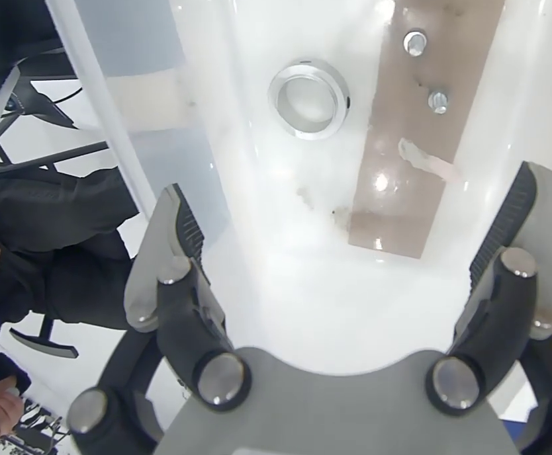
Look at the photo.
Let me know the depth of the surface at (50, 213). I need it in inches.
Roughly 32.6 in from the viewpoint.
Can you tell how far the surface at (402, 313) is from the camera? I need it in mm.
Estimated at 316 mm.
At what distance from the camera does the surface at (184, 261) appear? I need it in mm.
It's about 97 mm away.
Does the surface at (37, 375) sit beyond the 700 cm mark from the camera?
No.
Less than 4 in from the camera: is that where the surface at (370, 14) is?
No.
